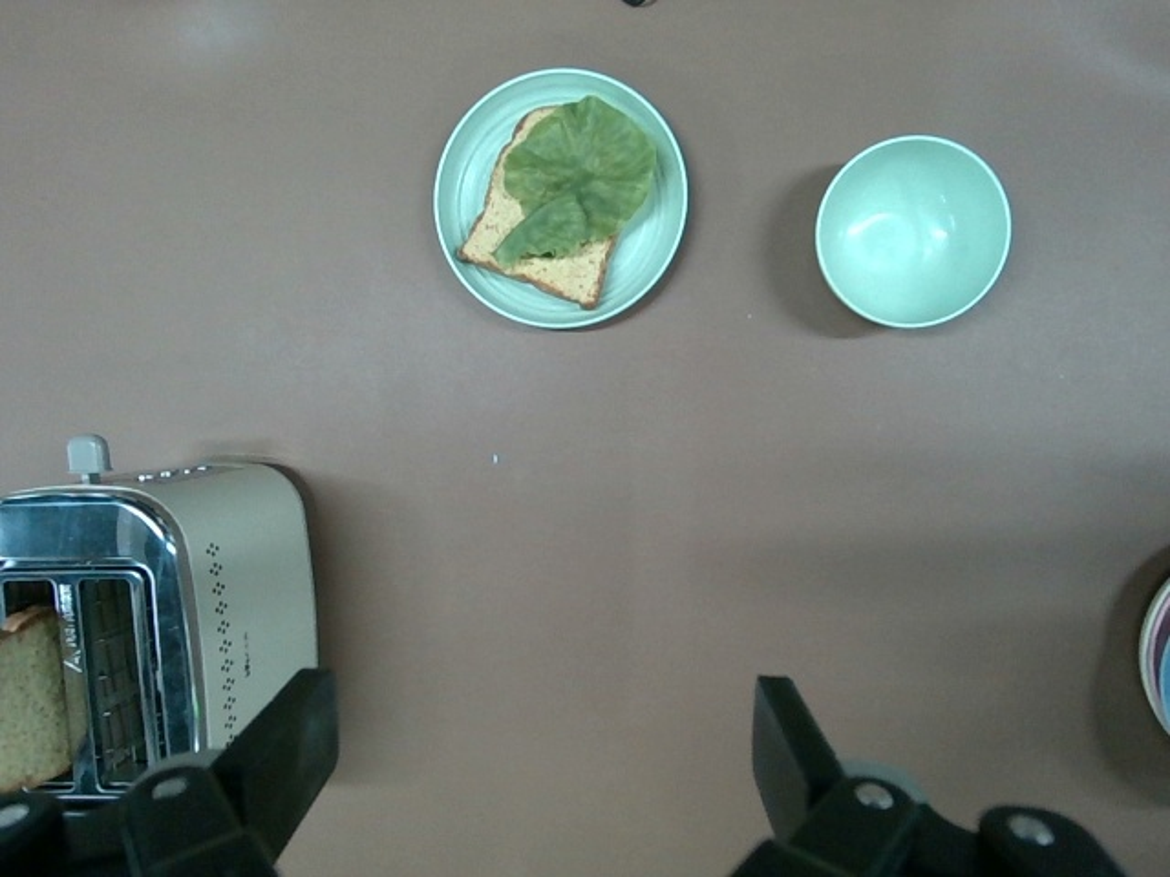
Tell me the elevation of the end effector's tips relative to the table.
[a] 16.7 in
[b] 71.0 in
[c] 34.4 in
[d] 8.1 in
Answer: a
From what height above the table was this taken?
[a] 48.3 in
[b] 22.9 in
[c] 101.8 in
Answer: b
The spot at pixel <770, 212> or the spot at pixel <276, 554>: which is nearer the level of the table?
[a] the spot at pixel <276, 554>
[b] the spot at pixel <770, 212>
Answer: b
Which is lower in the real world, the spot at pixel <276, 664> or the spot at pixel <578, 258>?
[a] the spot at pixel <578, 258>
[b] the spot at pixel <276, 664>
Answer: a
